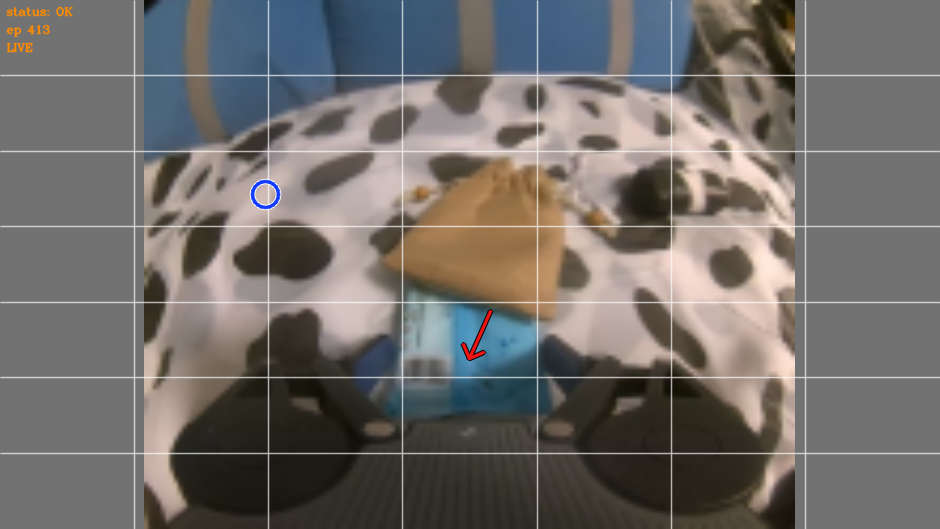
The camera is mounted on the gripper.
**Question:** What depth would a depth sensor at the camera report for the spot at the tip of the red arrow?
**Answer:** It's roughly 14.4 cm from the lens.

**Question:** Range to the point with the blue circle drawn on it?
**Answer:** Looks like 21.1 cm.

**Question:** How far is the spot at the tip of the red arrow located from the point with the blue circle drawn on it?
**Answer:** It comes to 21.4 cm.

